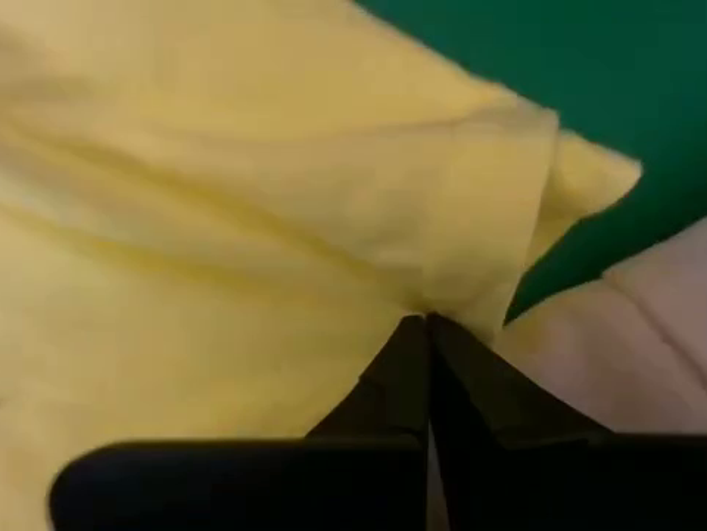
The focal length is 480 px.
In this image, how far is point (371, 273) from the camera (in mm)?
119

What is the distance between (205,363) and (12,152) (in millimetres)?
65

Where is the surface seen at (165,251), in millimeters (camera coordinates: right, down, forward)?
(-44, -3, 115)

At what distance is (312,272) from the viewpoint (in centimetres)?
11.9

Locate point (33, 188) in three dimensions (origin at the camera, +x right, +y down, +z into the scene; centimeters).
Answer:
(-7.3, -1.8, 11.1)

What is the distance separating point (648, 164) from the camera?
4.88 inches

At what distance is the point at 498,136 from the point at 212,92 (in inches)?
2.71

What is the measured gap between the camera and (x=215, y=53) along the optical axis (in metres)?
0.112

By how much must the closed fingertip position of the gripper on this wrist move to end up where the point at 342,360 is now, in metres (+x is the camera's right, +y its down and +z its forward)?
(-0.018, 0.005, 0.012)

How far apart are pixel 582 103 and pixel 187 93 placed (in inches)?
3.88

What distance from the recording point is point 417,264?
4.59 inches

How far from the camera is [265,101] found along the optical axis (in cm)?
11.5

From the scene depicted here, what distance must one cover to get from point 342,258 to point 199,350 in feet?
0.136

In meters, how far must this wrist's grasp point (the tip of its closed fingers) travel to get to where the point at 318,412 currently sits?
0.032

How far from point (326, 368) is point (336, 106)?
64mm

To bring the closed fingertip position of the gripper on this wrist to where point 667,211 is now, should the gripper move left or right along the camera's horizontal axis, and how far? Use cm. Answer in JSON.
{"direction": "right", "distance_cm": 7.0}

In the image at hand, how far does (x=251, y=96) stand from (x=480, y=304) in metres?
0.075

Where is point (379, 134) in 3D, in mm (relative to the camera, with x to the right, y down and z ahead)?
(6, -31, 115)

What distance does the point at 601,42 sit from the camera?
12.0cm

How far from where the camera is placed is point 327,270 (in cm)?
11.9

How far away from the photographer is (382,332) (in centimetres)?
12.1
